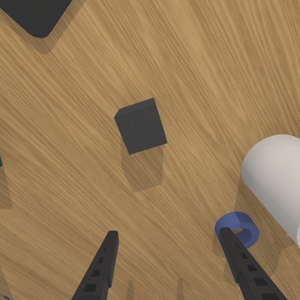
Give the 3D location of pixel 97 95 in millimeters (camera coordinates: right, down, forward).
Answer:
(-51, -53, 190)

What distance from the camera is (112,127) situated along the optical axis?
0.202m

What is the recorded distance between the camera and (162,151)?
0.215m

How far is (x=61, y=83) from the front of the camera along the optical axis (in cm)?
18.5

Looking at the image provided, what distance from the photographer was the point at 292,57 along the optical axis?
0.177 meters

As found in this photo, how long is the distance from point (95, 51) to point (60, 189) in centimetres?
15.9

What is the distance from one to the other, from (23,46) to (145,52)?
0.355 ft

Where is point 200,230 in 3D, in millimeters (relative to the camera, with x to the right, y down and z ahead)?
(71, 112, 263)

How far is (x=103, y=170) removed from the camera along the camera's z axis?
0.733 feet

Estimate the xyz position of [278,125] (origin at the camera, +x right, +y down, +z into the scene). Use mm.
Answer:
(140, -26, 204)

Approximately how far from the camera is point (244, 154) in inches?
8.56

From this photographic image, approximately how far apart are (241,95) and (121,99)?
0.121 meters

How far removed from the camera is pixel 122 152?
8.44 inches

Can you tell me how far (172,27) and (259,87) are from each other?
102 mm

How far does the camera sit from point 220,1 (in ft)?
0.524

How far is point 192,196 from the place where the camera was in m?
0.240
